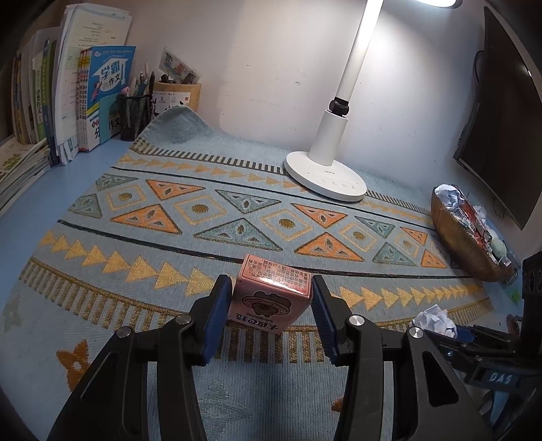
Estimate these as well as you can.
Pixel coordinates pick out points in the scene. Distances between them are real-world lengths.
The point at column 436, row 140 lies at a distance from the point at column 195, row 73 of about 59.7cm.
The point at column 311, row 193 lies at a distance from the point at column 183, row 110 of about 26.6cm.
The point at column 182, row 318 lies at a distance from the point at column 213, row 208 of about 17.1cm.
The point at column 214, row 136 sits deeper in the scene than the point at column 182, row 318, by 32.2cm.
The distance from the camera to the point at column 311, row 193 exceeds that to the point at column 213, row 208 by 7.8cm.
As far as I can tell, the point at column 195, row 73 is 28.1cm from the camera.
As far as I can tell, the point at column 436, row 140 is 39.1cm from the camera.
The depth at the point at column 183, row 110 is 30.6cm.
